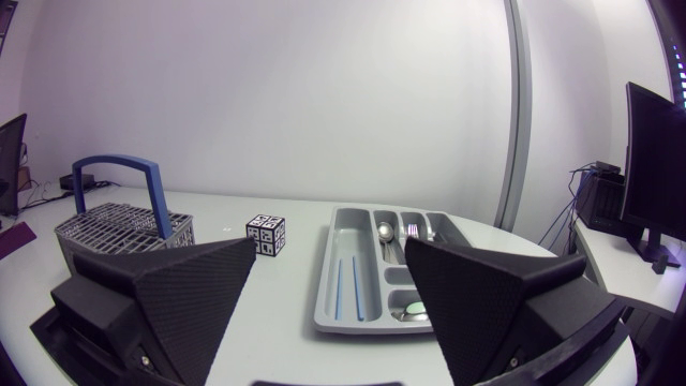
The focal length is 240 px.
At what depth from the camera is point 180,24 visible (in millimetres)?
646

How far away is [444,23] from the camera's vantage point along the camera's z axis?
684 mm

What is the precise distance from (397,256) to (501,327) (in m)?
0.441

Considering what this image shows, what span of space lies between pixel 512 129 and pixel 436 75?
0.322 metres

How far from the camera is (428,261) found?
8.2cm

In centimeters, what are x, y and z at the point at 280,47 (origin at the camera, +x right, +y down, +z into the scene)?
(-17.3, -43.5, 70.0)

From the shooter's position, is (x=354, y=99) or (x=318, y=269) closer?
(x=318, y=269)

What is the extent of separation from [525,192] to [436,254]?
1096 mm

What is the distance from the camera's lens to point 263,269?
0.400 meters

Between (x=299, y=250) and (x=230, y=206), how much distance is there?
333 millimetres

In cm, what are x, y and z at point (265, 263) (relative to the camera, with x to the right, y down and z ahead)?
(-12.5, 15.2, 42.0)

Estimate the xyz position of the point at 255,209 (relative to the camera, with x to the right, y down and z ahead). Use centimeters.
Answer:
(-22.7, 8.5, 68.6)

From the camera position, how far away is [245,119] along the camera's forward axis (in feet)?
2.476

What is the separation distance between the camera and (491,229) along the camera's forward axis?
59.2 centimetres

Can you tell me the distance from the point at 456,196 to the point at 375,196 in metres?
0.319

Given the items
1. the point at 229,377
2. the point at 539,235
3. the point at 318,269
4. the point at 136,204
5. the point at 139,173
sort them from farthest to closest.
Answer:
the point at 539,235, the point at 139,173, the point at 136,204, the point at 318,269, the point at 229,377

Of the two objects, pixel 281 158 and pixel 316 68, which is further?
pixel 281 158

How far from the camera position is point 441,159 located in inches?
31.67

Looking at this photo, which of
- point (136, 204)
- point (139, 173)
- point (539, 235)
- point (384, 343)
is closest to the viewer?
point (384, 343)

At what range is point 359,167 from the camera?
805mm

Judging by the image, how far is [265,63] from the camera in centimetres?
71.1

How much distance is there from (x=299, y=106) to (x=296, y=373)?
2.334 feet

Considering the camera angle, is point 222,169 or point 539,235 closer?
point 222,169
